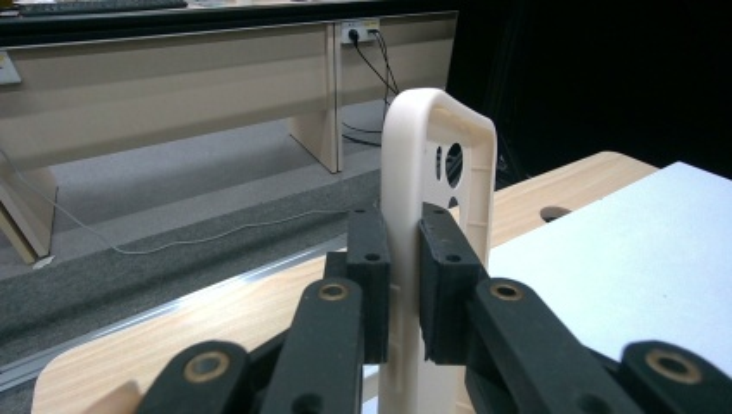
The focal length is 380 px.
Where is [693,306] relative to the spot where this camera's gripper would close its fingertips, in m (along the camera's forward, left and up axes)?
(0.158, -0.230, -0.065)

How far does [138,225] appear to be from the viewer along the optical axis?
1255mm

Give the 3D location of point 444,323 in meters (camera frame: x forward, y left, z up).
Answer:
(0.081, -0.017, -0.025)

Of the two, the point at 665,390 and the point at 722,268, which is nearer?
the point at 665,390

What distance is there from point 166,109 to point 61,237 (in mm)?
535

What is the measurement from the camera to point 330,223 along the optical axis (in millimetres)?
1473

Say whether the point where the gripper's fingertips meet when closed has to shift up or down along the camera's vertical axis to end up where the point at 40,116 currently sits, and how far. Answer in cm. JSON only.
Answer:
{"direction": "up", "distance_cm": 24.5}

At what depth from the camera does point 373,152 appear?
1869mm

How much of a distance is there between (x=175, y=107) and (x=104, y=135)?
0.206m

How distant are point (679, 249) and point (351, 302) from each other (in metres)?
0.364

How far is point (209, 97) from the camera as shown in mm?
1171

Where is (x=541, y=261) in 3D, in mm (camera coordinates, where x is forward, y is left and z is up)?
(337, -158, -49)

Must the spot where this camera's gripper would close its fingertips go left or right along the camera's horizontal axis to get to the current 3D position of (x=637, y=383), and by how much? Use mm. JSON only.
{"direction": "right", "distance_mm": 30}

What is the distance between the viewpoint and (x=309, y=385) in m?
0.051

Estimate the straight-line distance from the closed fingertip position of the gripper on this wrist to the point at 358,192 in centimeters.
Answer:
152.5

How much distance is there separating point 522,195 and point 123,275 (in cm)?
120.0

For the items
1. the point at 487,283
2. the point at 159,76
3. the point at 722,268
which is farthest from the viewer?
the point at 159,76

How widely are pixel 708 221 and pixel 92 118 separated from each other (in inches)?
51.08

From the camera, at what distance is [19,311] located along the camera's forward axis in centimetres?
103.7

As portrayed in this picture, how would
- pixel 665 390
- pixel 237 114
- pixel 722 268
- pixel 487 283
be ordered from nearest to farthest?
1. pixel 665 390
2. pixel 487 283
3. pixel 722 268
4. pixel 237 114

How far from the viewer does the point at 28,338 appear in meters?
1.010

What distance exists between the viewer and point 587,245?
1.115 feet

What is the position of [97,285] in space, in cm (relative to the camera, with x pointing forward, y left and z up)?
(112.4, 81.1, -23.7)

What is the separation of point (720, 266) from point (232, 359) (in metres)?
0.383

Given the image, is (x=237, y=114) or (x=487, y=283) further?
(x=237, y=114)

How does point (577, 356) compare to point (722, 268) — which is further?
point (722, 268)

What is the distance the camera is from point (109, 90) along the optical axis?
3.359 feet
